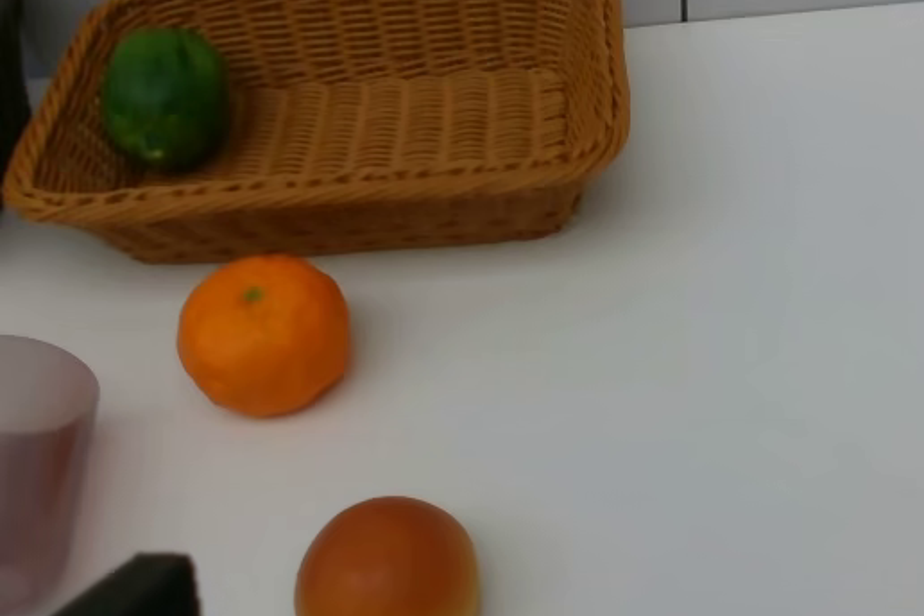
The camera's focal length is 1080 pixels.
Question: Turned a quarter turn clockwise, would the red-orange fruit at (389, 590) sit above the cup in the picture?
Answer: no

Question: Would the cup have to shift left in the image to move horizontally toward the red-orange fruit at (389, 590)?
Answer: no

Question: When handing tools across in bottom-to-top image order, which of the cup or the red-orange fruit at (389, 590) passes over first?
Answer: the red-orange fruit

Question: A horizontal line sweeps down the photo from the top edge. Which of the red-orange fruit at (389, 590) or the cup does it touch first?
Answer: the cup

